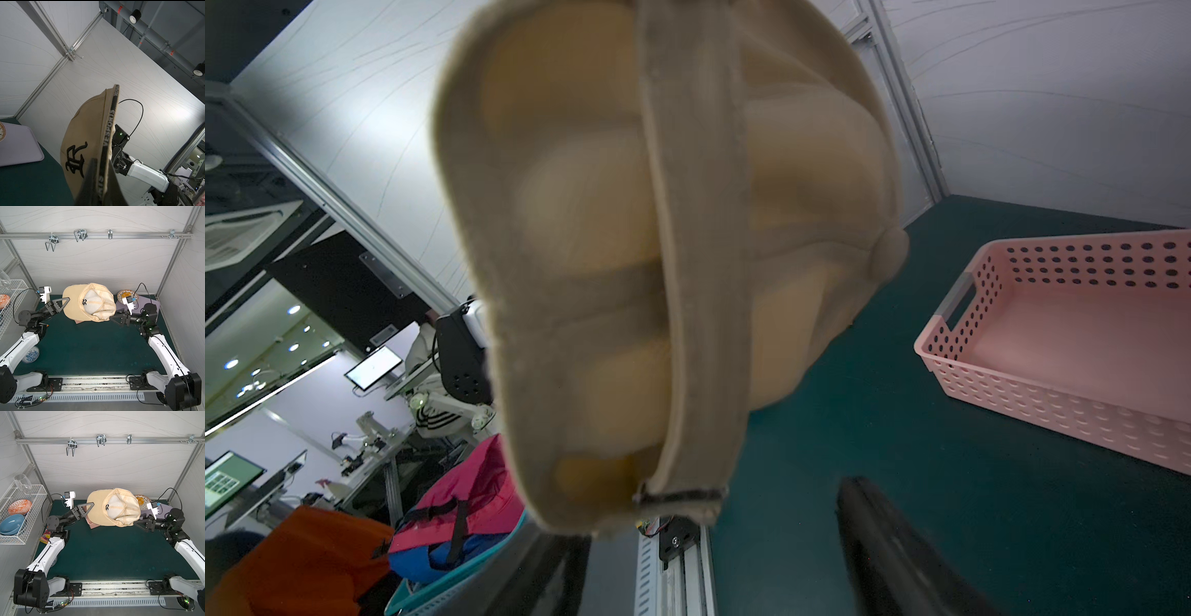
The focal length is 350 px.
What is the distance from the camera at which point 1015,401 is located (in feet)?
1.21

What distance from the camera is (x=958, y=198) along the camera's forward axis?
77.5 centimetres

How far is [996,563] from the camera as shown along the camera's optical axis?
31.1 cm

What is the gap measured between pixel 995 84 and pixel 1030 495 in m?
0.58

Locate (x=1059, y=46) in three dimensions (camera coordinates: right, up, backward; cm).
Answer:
(48.3, 32.5, -46.6)

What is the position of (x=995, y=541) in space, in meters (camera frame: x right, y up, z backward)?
(0.273, -0.208, -0.322)

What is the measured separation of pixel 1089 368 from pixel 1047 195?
36.3cm

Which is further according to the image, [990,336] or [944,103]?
[944,103]

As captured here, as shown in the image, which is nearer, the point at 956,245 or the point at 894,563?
the point at 894,563

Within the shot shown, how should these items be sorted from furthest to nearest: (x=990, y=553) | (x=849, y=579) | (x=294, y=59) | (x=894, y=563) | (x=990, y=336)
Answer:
(x=294, y=59) → (x=990, y=336) → (x=849, y=579) → (x=990, y=553) → (x=894, y=563)

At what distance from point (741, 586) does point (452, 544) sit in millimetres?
642

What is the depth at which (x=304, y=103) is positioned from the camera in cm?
63.4

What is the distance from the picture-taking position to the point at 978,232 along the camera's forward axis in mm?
653

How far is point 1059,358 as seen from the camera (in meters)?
0.41

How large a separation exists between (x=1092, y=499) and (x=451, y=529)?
3.310ft

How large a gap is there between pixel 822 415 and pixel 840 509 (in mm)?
484

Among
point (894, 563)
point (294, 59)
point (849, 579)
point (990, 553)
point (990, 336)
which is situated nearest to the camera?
point (894, 563)

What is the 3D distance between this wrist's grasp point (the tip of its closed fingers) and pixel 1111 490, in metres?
0.42

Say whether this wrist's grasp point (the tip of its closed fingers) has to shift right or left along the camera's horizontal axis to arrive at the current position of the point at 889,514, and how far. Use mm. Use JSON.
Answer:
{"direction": "right", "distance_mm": 36}

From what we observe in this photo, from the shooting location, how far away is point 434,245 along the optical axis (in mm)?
731

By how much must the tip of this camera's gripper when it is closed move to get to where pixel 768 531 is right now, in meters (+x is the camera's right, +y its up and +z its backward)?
(0.080, -0.230, -0.362)

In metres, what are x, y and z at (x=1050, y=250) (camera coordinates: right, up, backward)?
(0.436, 0.061, -0.433)

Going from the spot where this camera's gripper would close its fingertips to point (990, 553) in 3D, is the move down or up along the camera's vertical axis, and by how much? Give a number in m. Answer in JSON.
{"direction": "down", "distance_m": 0.166}

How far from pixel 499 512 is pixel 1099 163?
1204mm

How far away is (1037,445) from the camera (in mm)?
358

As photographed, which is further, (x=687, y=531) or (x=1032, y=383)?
(x=687, y=531)

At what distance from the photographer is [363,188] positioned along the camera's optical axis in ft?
2.25
